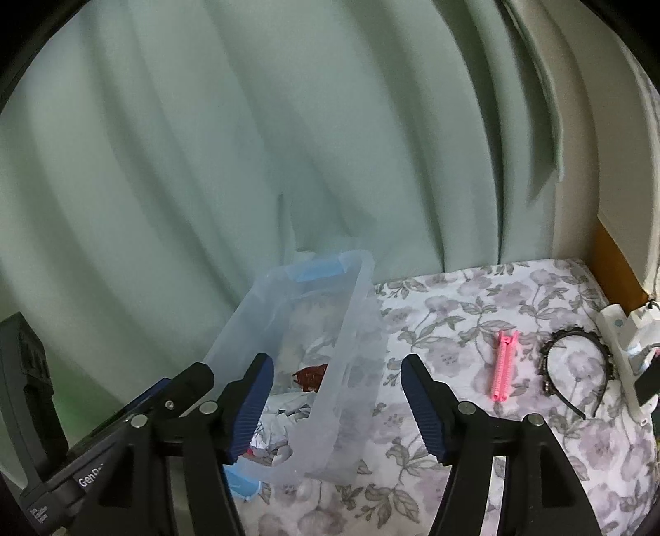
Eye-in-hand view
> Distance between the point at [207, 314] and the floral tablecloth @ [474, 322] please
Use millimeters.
479 mm.
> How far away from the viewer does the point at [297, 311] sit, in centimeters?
46.5 cm.
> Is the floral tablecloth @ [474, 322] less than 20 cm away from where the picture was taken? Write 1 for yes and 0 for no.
0
